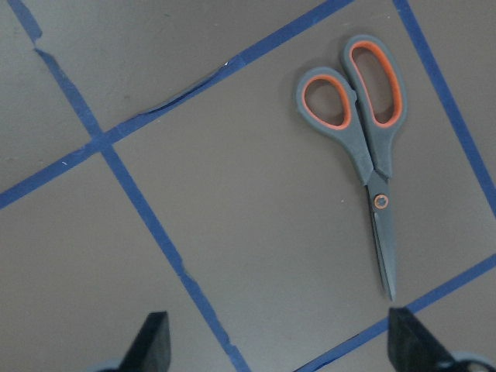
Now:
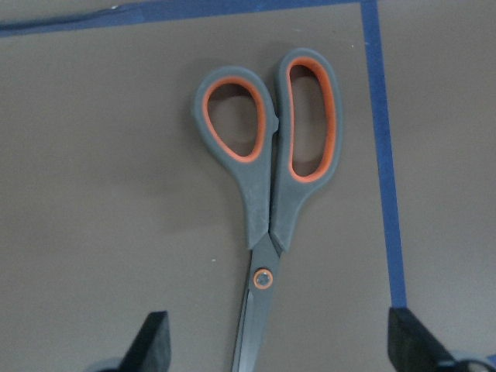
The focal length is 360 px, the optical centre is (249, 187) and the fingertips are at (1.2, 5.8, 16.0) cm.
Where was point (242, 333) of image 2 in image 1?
[378, 242]
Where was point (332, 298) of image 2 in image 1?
[434, 199]
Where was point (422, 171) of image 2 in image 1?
[473, 84]
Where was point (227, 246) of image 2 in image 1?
[349, 188]
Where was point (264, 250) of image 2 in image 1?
[375, 182]
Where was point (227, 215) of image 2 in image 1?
[341, 168]
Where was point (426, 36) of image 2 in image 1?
out of view
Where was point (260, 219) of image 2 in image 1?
[365, 162]
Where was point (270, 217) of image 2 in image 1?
[372, 158]
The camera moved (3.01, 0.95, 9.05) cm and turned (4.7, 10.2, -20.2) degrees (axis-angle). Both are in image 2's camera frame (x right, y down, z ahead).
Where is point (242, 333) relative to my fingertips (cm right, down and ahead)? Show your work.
In image 1: (378, 242)
Lens distortion: small
With the camera's turn undone = (378, 242) rotated by (-4.7, -10.2, 20.2) degrees = (281, 299)
Disparity in x = 281 - 242 = 39 px
Pixels from centre = 281 - 249 = 32 px
Depth = (focal length * move right - pixels from centre * move ahead) / disparity = (360 * 3.01 - 32 * 9.05) / 39 = (1083.6 - 289.6) / 39 = 794 / 39 = 20.4 cm
Right of the camera = (x - centre x) * depth / focal length = (242 - 249) * 20.4 / 360 = -0.4 cm
Down from the camera = (y - centre y) * depth / focal length = (333 - 187) * 20.4 / 360 = 8.3 cm
Offset = (right, down, depth) - fingertips = (-0.4, 8.3, 20.4) - (1.2, 5.8, 16.0) = (-1.6, 2.5, 4.4) cm
Between the fingers? no
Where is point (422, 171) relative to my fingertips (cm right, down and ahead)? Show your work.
In image 1: (473, 84)
Lens distortion: small, but the shift is too small to rely on once the turn is undone
Depth by eye: about 21.1 cm
Right of the camera = (x - centre x) * depth / focal length = (422 - 249) * 21.1 / 360 = 10.1 cm
Down from the camera = (y - centre y) * depth / focal length = (171 - 187) * 21.1 / 360 = -0.9 cm
Offset = (right, down, depth) - fingertips = (10.1, -0.9, 21.1) - (1.2, 5.8, 16.0) = (8.9, -6.7, 5.1) cm
Between the fingers? no
